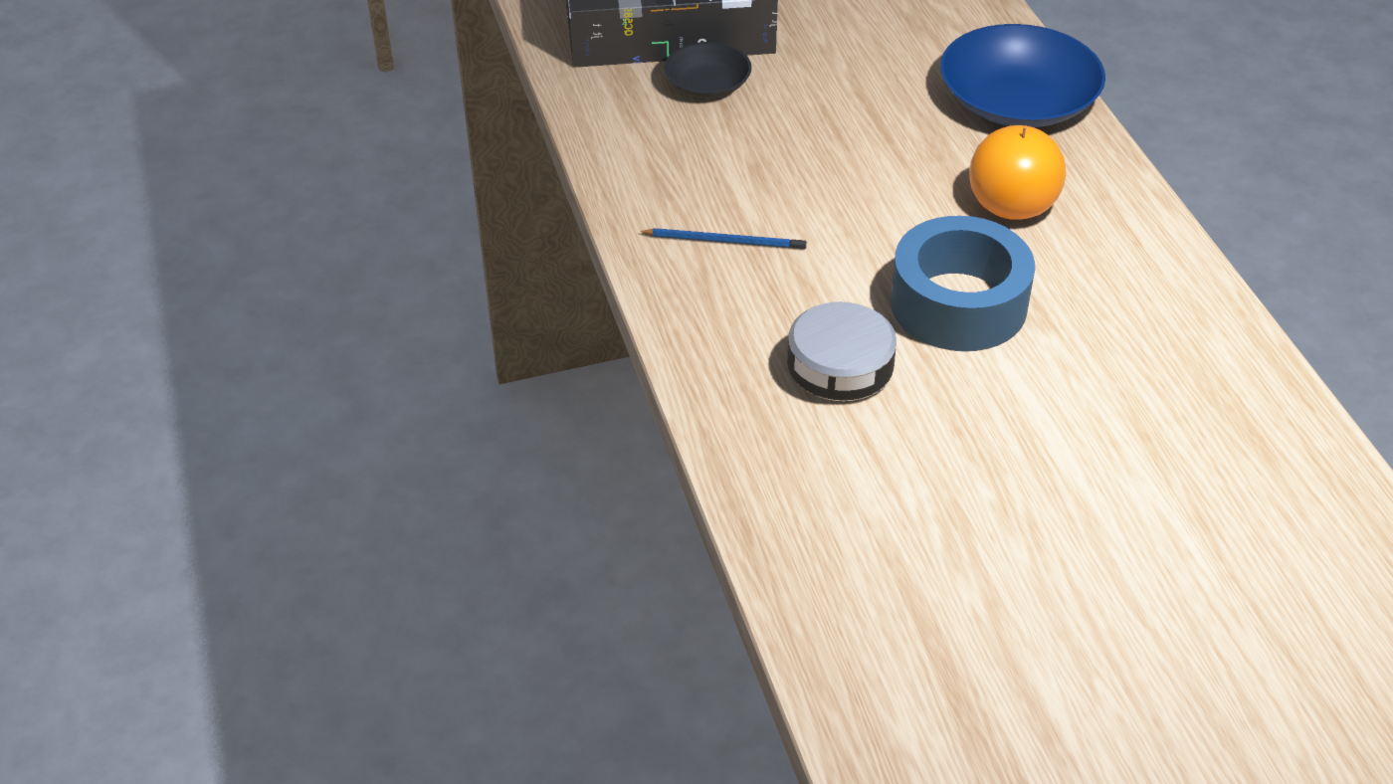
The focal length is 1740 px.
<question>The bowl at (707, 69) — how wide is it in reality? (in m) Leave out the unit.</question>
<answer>0.08</answer>
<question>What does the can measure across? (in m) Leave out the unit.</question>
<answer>0.08</answer>
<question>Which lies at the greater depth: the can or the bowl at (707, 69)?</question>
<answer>bowl</answer>
